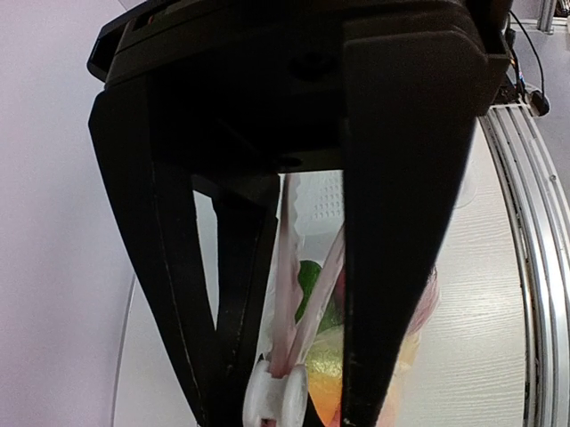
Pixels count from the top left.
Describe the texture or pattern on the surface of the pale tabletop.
It has a faint, fine wood-grain pattern.

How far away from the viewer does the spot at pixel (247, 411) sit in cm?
I'd say 6.0 cm.

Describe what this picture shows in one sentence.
A black gripper seen from close up is over a pale tabletop, with a white and pinkish tong-like item between its jaws, colourful objects in green, yellow and orange behind it, and a curved metal rail at the right.

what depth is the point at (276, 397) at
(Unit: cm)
Looks like 6.7 cm.

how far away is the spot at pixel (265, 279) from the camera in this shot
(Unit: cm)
It's about 9.2 cm away.

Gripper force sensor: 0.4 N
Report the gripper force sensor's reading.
0.4 N

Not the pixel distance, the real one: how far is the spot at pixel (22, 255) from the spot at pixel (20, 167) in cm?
Roughly 14.9 cm.

